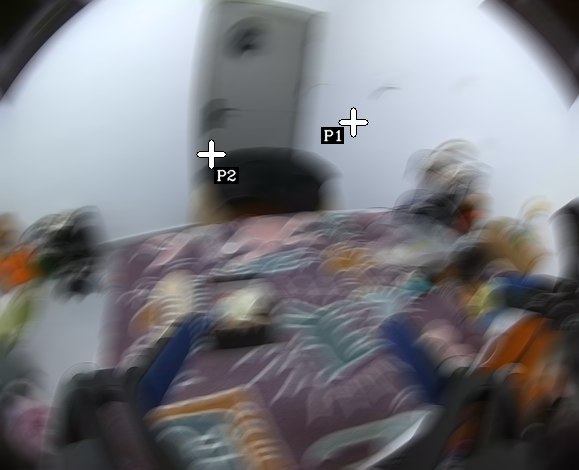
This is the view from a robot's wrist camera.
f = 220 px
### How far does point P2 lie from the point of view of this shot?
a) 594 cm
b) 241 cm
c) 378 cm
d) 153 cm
d

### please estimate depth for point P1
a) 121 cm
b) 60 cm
a

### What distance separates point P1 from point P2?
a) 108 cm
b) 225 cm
a

